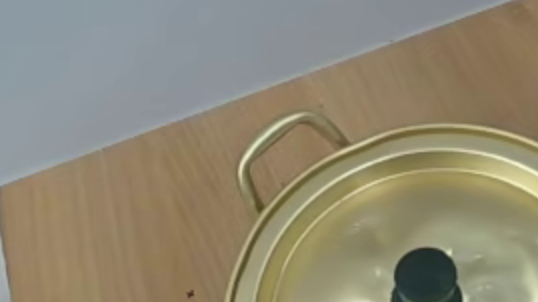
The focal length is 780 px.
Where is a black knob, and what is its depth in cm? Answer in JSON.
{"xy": [427, 279], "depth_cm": 28.2}
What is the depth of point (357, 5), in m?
0.43
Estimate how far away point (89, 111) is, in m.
0.44
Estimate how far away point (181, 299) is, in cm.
41.1
